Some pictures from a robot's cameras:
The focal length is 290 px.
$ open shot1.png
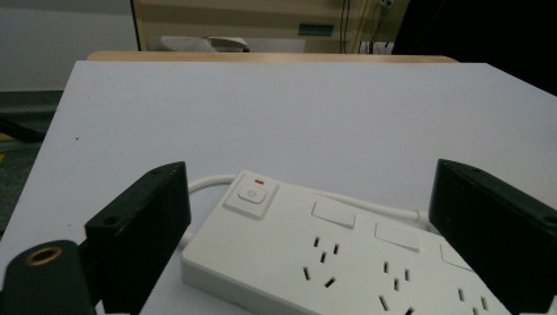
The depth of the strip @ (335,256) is 17.3 centimeters.
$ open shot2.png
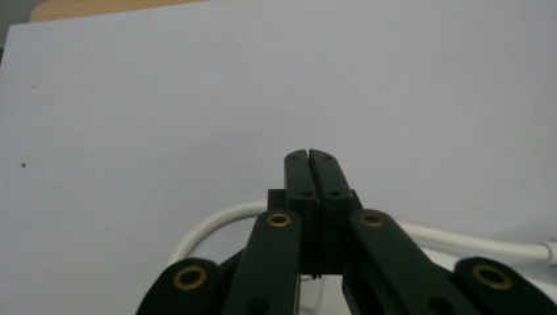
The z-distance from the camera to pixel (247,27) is 28.8 centimeters.
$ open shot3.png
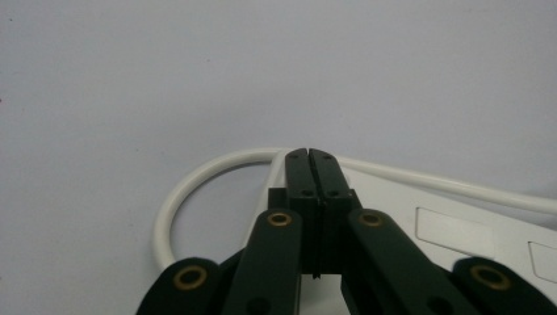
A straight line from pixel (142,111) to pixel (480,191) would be 18.0 centimeters long.
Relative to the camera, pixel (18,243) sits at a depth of 12.0 centimeters.
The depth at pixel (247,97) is 17.5 centimeters.
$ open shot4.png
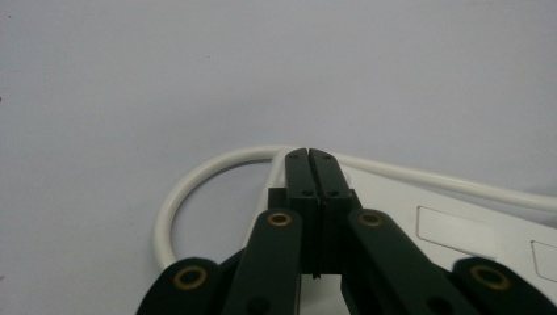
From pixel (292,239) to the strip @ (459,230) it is 8.3 centimeters.
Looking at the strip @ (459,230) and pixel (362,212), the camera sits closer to pixel (362,212).
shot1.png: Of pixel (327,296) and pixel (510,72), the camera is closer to pixel (327,296).
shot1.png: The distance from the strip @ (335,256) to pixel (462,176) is 10.8 centimeters.
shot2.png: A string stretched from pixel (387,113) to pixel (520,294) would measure 18.5 centimeters.
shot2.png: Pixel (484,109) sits 23.1 centimeters from the camera.
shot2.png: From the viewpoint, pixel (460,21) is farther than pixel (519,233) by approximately 14.7 centimeters.
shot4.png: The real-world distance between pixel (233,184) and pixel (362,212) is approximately 8.1 centimeters.
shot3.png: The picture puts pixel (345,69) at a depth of 19.6 centimeters.
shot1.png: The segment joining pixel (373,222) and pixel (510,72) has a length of 119.2 centimeters.
